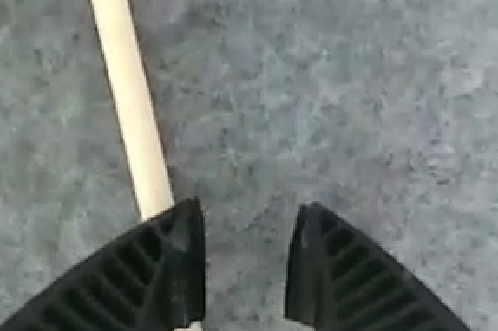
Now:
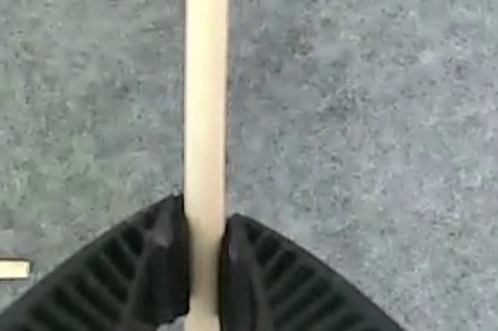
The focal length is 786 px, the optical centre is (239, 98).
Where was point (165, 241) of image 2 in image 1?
on the gripper
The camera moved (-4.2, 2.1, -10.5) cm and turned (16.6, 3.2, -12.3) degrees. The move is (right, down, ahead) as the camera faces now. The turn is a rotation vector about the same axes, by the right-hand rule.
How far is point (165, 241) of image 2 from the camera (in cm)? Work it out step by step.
In image 1: it moves with the camera, so can't triangulate
Estimated depth ≈ 11.9 cm
